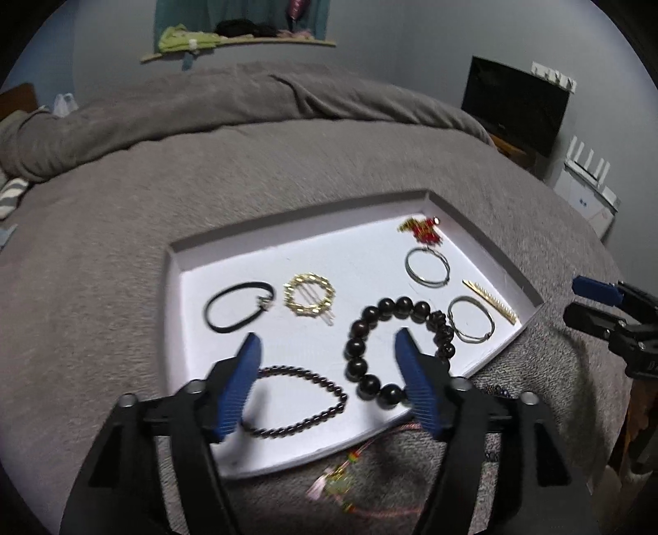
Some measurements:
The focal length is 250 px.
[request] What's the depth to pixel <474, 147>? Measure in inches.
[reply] 24.1 in
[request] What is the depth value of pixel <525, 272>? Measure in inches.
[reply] 9.5 in
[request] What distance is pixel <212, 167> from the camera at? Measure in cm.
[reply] 36.2 cm
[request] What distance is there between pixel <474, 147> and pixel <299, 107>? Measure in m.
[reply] 0.526 m
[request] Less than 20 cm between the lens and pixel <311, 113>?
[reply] no
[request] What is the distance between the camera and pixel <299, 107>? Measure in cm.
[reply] 55.4 cm
